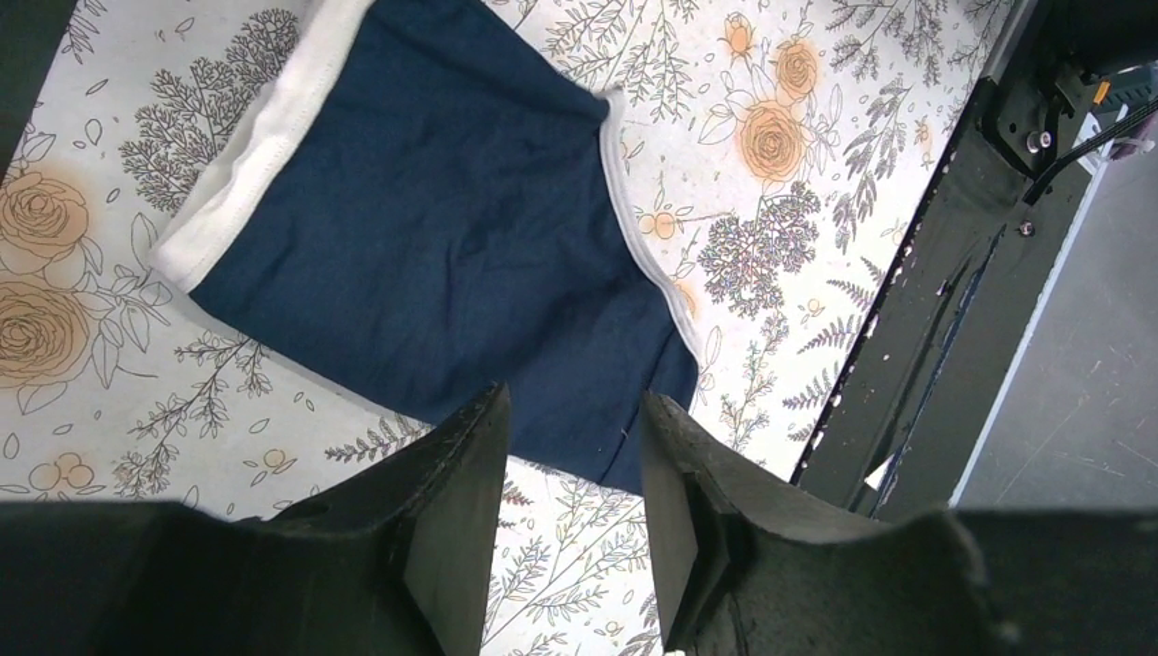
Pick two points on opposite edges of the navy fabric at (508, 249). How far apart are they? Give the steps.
Actual span ~ 19.2 cm
Opposite edges: (307, 136), (687, 350)
Apparent span = sqrt((687 - 307)**2 + (350 - 136)**2) = 436 px
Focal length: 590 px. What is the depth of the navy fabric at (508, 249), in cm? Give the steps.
Distance = focal length * actual span / apparent span = 590 * 19.2 / 436 = 26.0 cm
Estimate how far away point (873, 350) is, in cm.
34.1
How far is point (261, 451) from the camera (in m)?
0.229
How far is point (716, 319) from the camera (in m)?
0.301
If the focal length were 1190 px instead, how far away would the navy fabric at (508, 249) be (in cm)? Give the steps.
Distance = focal length * actual span / apparent span = 1190 * 19.2 / 436 = 52.4 cm
